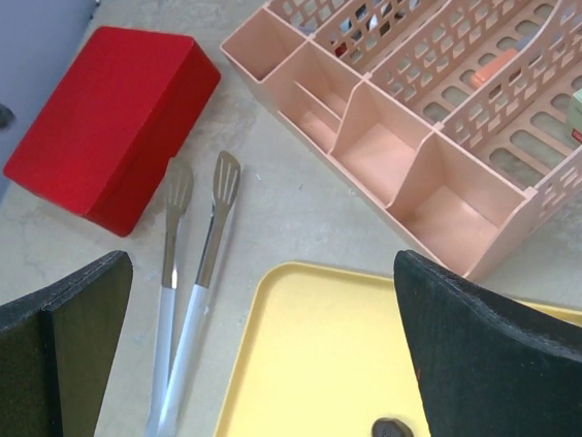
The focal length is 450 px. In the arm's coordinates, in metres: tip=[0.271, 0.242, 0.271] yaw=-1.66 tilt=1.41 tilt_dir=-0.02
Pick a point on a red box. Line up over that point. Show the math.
Red box: at (122, 108)
Going straight down, the gripper lands at: (397, 373)
Offset right in the image ≈ -0.262 m
Offset up in the image ≈ 0.305 m
Image right, in the arm's axes = (cos(yaw), sin(yaw)) = (cos(-1.66), sin(-1.66)) = (-0.089, -0.996)
Image up, in the arm's axes = (-sin(yaw), cos(yaw)) = (0.996, -0.089)
Move = offset right × image right + offset up × image up = -0.262 × (-0.089, -0.996) + 0.305 × (0.996, -0.089) = (0.327, 0.234) m
Target = tip + move = (0.271, 0.242) + (0.327, 0.234) = (0.598, 0.476) m
Length of the move = √(0.327² + 0.234²) = 0.402 m
Lined up already (within 0.02 m)? 0.402 ≥ 0.02, so no
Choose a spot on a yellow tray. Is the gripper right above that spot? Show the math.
Yellow tray: at (323, 377)
Going straight down, the gripper lands at: (397, 373)
Offset right in the image ≈ -0.061 m
Offset up in the image ≈ 0.002 m
Image right, in the arm's axes = (cos(yaw), sin(yaw)) = (cos(-1.66), sin(-1.66)) = (-0.089, -0.996)
Image up, in the arm's axes = (-sin(yaw), cos(yaw)) = (0.996, -0.089)
Move = offset right × image right + offset up × image up = -0.061 × (-0.089, -0.996) + 0.002 × (0.996, -0.089) = (0.007, 0.061) m
Target = tip + move = (0.271, 0.242) + (0.007, 0.061) = (0.278, 0.303) m
Length of the move = √(0.007² + 0.061²) = 0.061 m
Lined up (within 0.02 m)? 0.061 ≥ 0.02, so no
